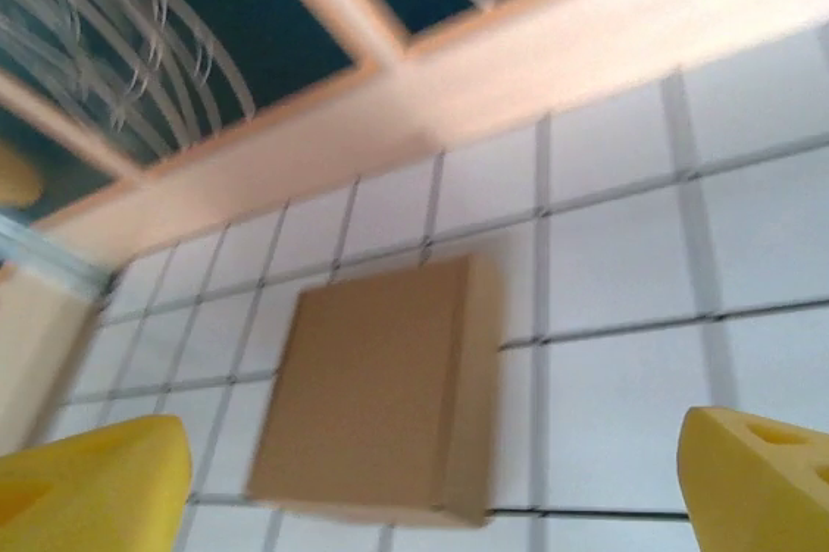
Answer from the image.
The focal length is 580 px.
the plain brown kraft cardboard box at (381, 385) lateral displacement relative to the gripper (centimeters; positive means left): 2.4
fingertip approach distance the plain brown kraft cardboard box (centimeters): 20.4
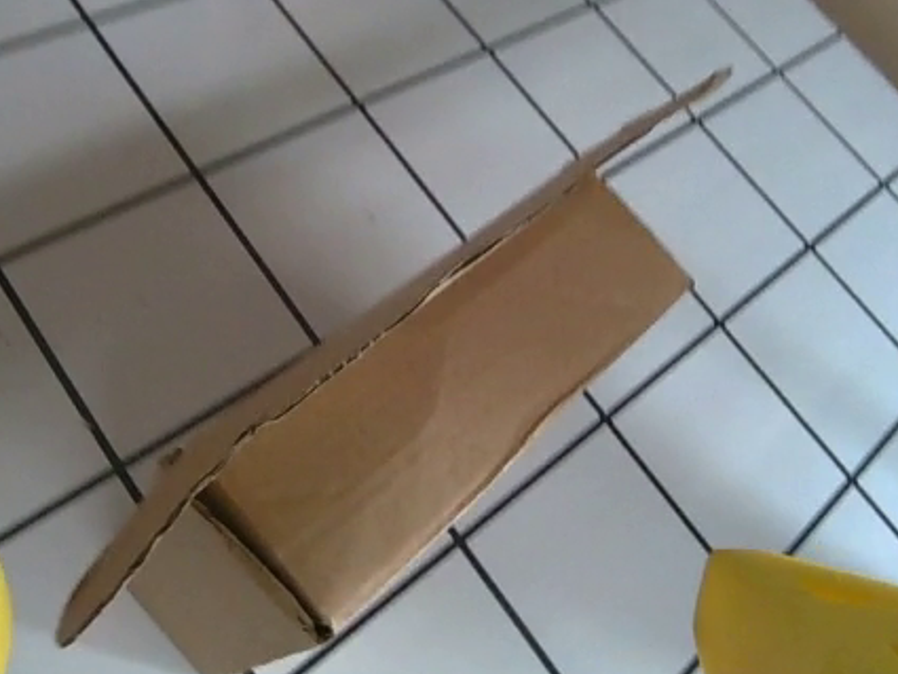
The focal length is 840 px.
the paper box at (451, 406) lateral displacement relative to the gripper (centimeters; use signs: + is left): -2.4
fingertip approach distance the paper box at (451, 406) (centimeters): 9.5
